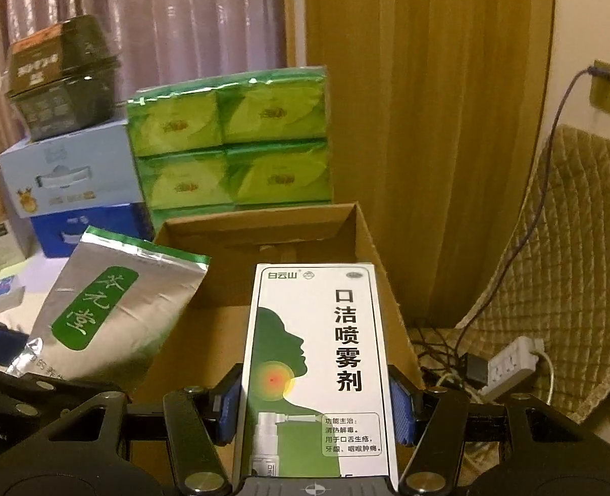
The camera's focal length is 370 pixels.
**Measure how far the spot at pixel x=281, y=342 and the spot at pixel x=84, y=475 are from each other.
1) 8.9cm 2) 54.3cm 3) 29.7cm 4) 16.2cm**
1) 8.9cm

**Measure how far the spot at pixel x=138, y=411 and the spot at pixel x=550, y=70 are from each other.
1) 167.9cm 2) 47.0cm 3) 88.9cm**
3) 88.9cm

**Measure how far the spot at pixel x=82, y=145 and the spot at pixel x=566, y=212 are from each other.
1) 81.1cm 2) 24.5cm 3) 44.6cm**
1) 81.1cm

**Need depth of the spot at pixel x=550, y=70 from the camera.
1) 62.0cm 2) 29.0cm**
1) 62.0cm

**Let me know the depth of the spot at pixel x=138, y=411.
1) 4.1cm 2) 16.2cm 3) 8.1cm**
3) 8.1cm

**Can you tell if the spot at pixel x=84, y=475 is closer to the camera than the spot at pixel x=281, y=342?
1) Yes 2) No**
1) Yes

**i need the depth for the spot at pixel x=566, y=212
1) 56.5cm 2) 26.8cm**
1) 56.5cm

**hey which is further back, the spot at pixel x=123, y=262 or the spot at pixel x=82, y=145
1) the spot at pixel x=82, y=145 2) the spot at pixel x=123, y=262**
1) the spot at pixel x=82, y=145

